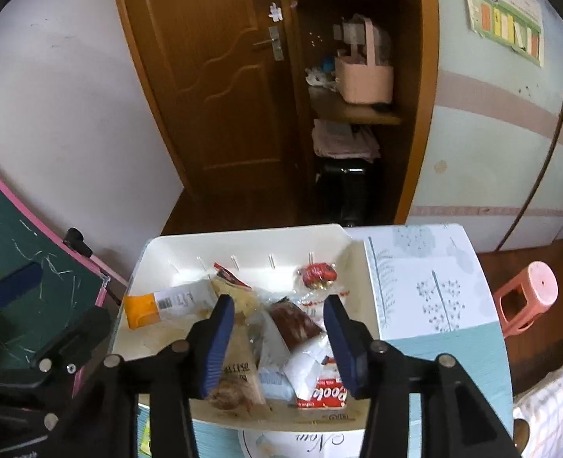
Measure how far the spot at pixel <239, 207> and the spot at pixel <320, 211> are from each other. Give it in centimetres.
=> 53.4 centimetres
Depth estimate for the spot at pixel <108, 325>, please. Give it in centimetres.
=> 9.2 centimetres
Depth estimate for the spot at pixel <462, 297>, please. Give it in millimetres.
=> 290 millimetres
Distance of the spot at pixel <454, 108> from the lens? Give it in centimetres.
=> 51.7 centimetres
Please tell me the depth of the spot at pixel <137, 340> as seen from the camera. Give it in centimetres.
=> 26.1 centimetres
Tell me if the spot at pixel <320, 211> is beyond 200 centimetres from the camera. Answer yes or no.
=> No
